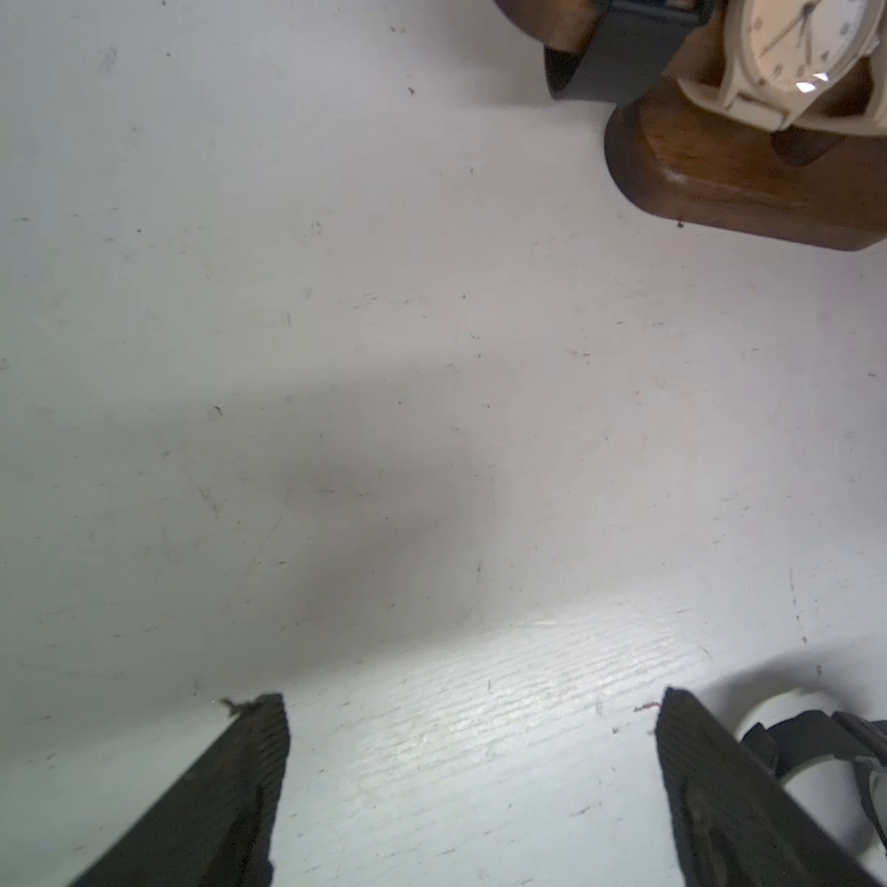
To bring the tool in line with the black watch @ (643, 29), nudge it right.
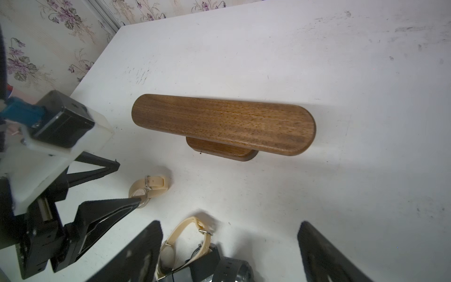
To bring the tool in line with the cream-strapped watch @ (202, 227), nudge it left.
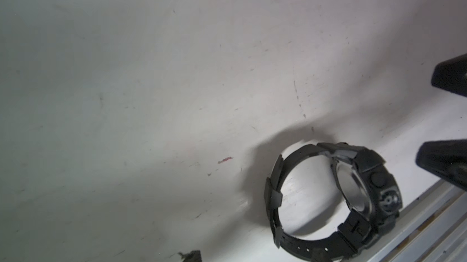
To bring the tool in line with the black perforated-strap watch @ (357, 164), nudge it right.
